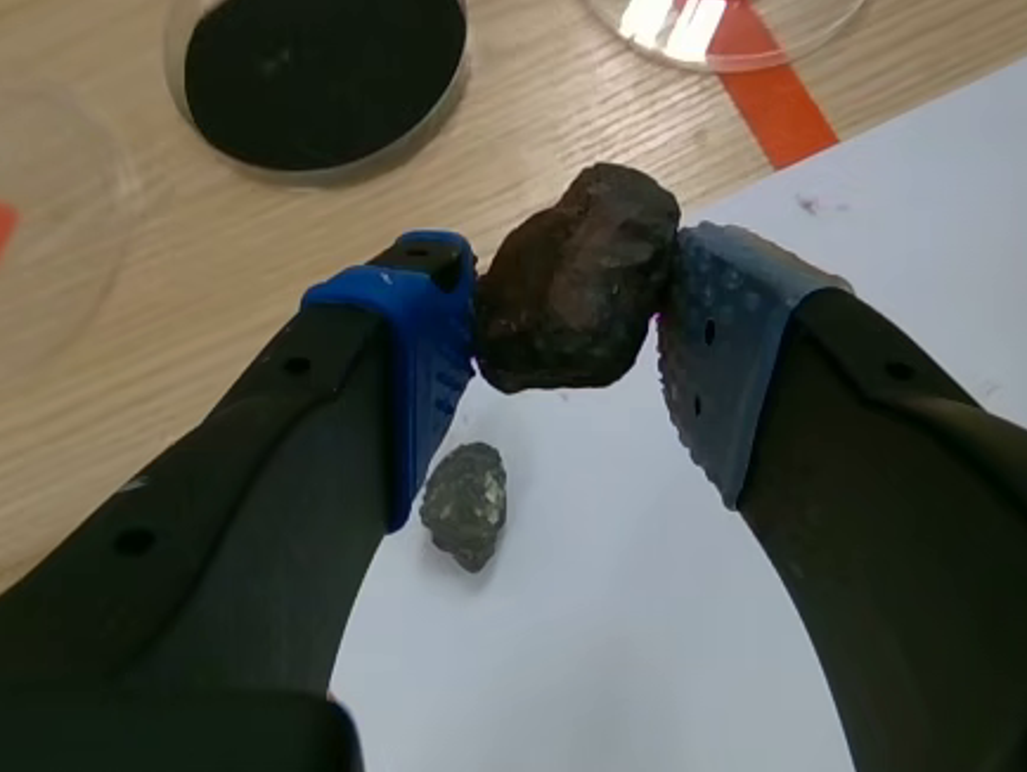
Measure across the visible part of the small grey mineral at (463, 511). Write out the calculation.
True size ≈ 2.7 cm
Edge pixels: (463, 446), (463, 567)
Apparent size = 567 − 446 = 121 px
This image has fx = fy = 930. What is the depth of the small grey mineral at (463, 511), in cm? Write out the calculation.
Distance = focal length × true size / apparent size = 930 × 2.7 / 121 = 20.8 cm
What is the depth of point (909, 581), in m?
0.094
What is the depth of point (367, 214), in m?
0.257
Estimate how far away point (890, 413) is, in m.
0.096
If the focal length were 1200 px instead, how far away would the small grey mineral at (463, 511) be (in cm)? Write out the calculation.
Distance = focal length × true size / apparent size = 1200 × 2.7 / 121 = 26.8 cm
